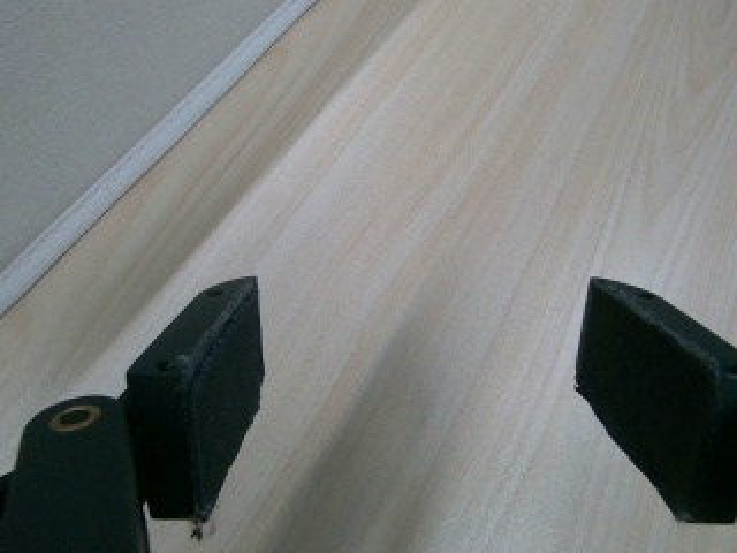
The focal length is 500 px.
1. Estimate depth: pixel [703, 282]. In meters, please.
I'd estimate 0.19 m.
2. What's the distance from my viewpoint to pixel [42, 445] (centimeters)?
It's about 6 cm away.
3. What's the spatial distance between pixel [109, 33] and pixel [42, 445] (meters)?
Estimated: 0.13 m.
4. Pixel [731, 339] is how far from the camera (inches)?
Around 7 in.
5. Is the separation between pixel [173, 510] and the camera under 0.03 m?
No
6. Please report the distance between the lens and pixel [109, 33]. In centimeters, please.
Depth: 14 cm.
